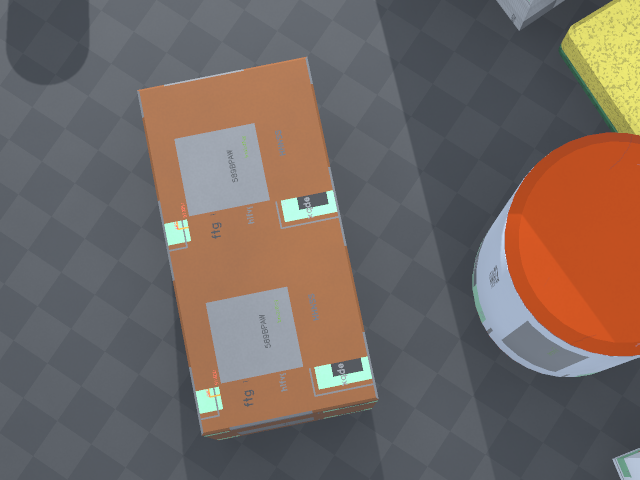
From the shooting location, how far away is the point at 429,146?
1.876 feet

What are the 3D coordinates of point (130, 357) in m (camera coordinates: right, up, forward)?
(-0.075, -0.047, 0.558)

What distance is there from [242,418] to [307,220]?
0.071 metres

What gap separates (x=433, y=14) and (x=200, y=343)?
186mm

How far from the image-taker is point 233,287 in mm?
483

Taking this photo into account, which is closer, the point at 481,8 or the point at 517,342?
the point at 517,342

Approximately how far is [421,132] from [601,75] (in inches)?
2.97

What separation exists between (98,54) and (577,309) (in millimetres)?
238

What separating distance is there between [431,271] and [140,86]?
14.1 centimetres

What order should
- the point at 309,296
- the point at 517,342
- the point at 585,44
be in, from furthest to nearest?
1. the point at 585,44
2. the point at 517,342
3. the point at 309,296

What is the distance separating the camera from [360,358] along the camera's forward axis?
0.478 meters

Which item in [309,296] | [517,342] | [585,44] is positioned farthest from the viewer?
[585,44]

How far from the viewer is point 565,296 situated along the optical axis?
0.451 meters

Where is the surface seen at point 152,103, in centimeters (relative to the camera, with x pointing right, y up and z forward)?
(-5.9, 4.8, 49.3)

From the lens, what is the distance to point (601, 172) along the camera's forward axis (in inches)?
18.01

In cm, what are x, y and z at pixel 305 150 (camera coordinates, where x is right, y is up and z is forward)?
(-0.5, 3.1, 49.0)

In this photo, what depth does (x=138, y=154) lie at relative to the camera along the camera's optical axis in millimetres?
572

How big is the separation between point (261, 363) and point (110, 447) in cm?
10.5

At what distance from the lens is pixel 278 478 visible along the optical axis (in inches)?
21.67

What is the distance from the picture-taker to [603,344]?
0.450 metres

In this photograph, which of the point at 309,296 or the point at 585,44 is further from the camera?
the point at 585,44

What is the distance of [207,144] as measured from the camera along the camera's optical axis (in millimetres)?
491

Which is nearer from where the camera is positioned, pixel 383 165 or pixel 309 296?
pixel 309 296
